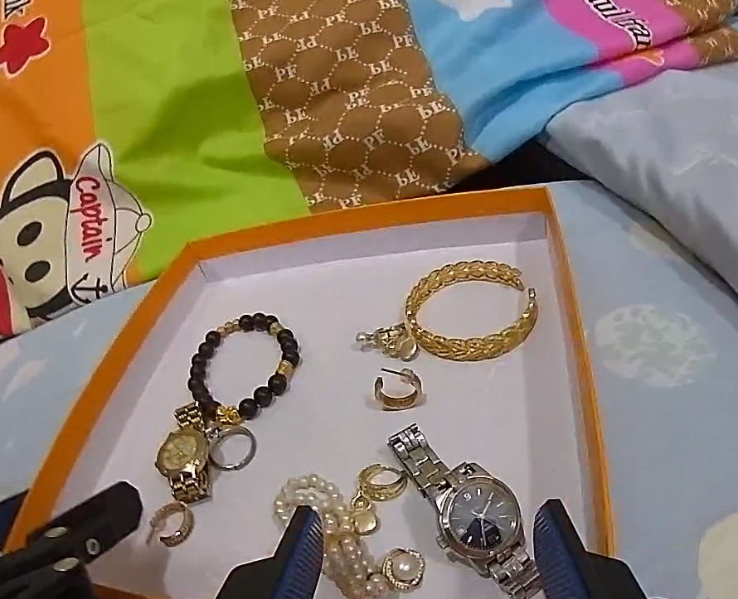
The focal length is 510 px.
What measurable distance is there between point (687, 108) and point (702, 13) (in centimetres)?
21.5

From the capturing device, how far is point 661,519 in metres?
0.123

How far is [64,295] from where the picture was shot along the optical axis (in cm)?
39.1

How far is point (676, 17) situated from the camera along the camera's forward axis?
1.252 feet

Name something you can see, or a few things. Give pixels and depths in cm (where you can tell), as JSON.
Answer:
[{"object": "pearl bracelet", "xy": [342, 548]}, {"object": "gold hoop earring", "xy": [395, 391]}, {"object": "orange box", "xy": [592, 416], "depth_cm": 14.1}, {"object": "black bead bracelet", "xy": [205, 354]}, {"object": "gold watch", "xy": [184, 453], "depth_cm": 18.4}, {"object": "gold bangle", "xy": [466, 345]}]

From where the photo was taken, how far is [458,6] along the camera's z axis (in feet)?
1.306

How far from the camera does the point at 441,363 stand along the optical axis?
204 millimetres

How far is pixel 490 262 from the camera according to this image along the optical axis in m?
0.244

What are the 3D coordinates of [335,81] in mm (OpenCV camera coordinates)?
(-31, -180, 396)

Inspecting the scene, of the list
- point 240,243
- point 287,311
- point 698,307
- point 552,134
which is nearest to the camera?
point 698,307

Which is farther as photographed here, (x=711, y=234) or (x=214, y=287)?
(x=214, y=287)

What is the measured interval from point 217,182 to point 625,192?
312mm

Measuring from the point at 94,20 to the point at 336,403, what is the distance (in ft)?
1.494

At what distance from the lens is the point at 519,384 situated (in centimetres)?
18.3

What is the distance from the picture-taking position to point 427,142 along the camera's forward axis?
34.9cm

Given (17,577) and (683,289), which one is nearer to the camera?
(17,577)

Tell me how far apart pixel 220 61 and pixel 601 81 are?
0.997ft

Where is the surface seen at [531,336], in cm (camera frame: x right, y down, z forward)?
(6.6, 1.4, 20.2)
